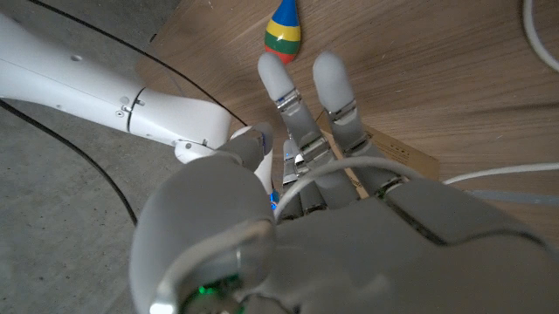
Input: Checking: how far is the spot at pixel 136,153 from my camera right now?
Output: about 77.2 centimeters
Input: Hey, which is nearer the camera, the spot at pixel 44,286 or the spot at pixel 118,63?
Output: the spot at pixel 44,286
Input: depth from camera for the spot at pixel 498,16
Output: about 20.0 centimeters
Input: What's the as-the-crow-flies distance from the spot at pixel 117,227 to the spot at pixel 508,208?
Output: about 105.6 centimeters
